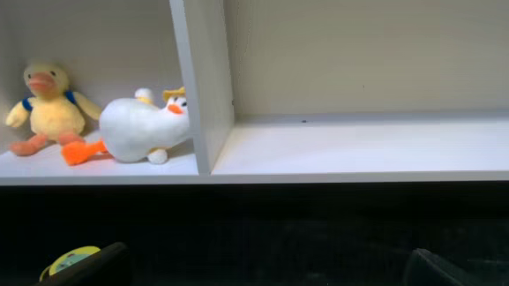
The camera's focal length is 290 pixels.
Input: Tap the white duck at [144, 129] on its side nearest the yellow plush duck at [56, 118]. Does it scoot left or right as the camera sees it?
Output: right
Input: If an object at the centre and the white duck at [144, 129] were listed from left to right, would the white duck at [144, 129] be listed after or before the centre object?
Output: before
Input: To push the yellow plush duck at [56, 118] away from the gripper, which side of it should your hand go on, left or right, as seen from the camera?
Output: right
